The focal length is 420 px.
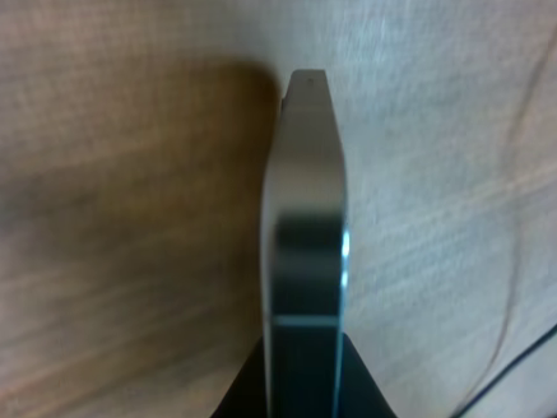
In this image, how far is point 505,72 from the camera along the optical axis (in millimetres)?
141

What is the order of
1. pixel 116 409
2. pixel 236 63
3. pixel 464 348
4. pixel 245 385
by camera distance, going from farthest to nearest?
1. pixel 464 348
2. pixel 116 409
3. pixel 236 63
4. pixel 245 385

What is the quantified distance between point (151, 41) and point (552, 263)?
254 millimetres

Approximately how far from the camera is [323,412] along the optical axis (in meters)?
0.06

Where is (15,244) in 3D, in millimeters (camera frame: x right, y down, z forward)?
(-54, 7, 89)

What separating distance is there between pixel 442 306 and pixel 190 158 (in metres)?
0.15

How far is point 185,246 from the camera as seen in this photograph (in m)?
0.11

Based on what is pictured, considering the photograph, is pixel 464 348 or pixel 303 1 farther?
pixel 464 348

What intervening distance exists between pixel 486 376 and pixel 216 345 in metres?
0.22

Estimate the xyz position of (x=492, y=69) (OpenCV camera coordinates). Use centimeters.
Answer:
(7.4, -4.8, 13.8)

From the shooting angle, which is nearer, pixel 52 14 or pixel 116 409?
pixel 52 14

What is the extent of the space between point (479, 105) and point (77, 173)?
0.423 feet

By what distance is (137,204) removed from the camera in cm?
9.7

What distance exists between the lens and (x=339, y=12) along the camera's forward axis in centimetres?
10.1

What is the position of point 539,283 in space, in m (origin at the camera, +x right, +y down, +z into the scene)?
(0.160, 0.046, 0.241)

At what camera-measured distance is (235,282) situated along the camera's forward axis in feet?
0.40

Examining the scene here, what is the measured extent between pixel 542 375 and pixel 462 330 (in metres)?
0.19

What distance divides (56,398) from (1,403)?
0.038 feet

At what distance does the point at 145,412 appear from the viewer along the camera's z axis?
4.97 inches

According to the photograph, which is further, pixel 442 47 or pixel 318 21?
pixel 442 47

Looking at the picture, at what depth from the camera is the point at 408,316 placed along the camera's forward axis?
0.18m

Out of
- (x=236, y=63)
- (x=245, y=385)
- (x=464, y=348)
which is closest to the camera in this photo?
(x=245, y=385)

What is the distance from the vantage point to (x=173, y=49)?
0.09m
